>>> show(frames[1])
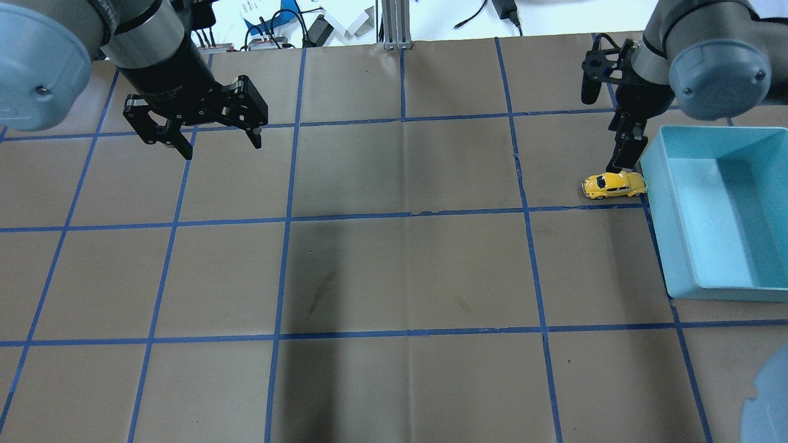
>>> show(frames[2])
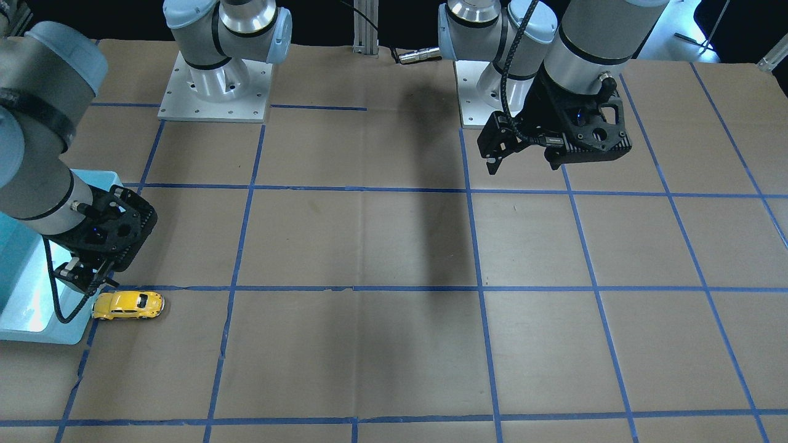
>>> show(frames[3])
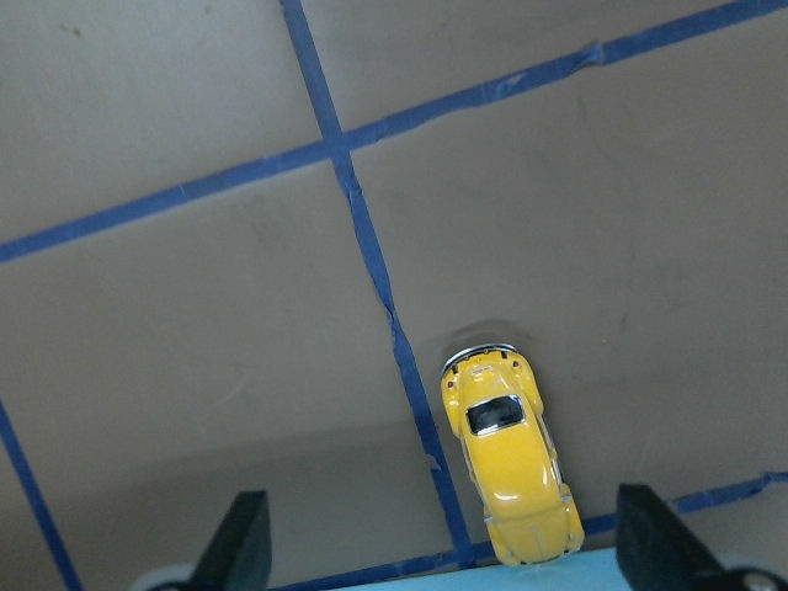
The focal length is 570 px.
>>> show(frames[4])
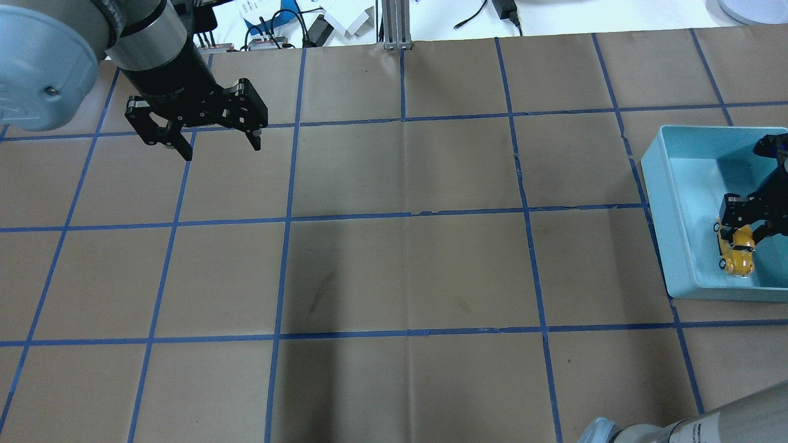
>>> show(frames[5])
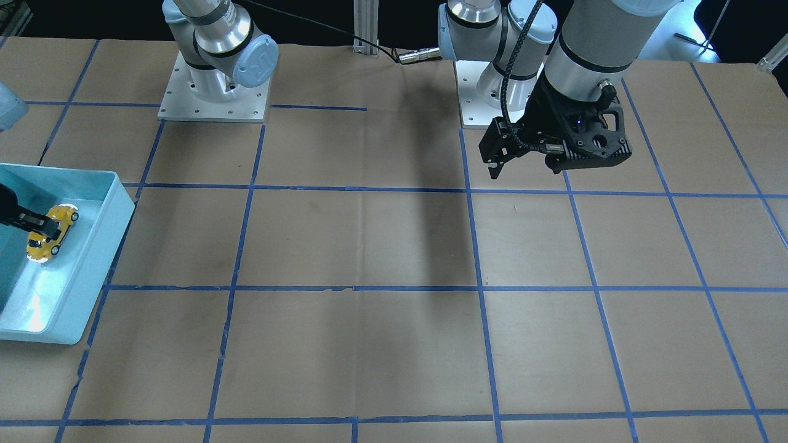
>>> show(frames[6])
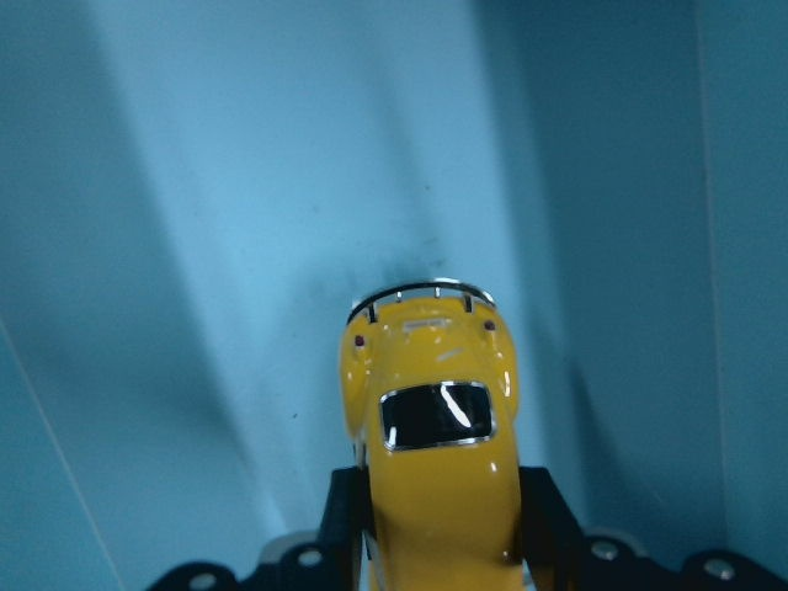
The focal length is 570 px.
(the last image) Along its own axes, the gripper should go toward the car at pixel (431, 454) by 0.3cm to the left and 2.3cm up.
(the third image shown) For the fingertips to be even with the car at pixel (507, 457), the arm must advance 10.7cm.
